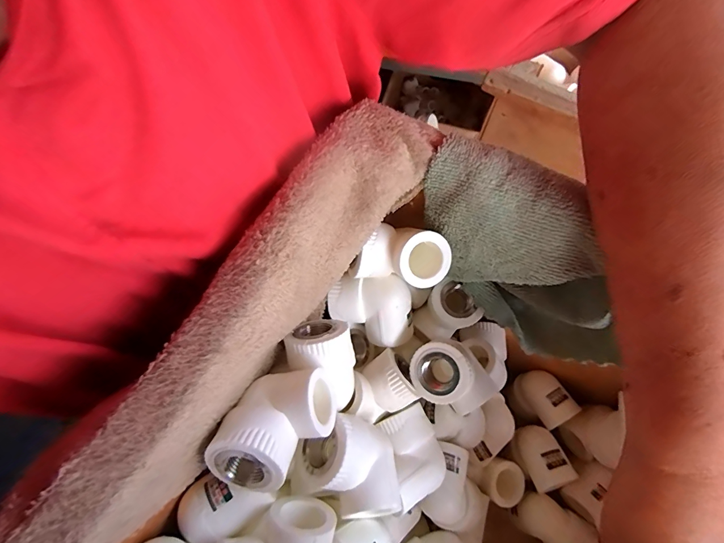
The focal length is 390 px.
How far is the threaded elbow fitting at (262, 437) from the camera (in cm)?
20.0
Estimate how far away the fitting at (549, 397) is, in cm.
36.3
